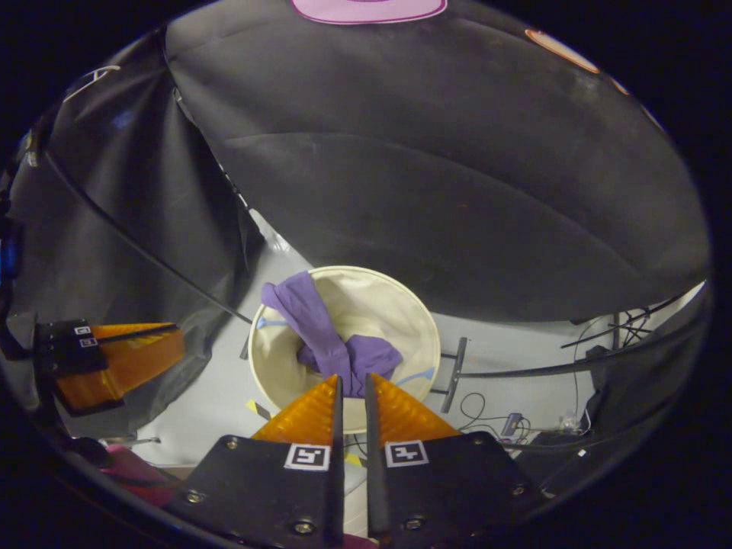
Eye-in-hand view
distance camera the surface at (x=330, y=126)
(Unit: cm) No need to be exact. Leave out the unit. 30
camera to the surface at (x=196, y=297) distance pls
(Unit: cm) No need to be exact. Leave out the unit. 55
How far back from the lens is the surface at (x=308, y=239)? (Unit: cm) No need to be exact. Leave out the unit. 58
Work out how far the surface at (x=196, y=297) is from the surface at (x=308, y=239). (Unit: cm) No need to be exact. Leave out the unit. 37
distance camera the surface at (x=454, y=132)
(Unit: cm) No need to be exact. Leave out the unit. 27
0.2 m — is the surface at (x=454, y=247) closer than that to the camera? Nope
